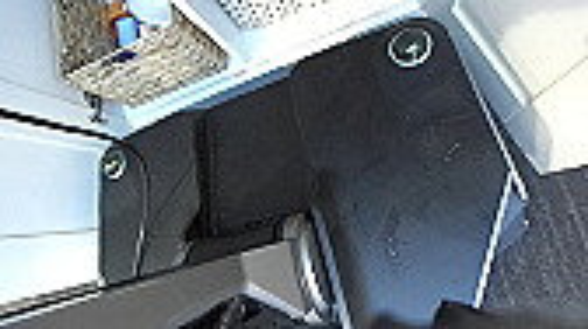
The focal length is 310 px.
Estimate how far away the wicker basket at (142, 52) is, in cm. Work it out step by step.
Actual size ≈ 35.6 cm
Opposite edges: (61, 52), (222, 52)
Size in the image = 222 − 61 = 161 px
Distance = focal length × actual size / size in the image = 310 × 35.6 / 161 = 68.5 cm
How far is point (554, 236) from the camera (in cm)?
55.9
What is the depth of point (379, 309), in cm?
35.5
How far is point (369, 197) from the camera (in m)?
0.391
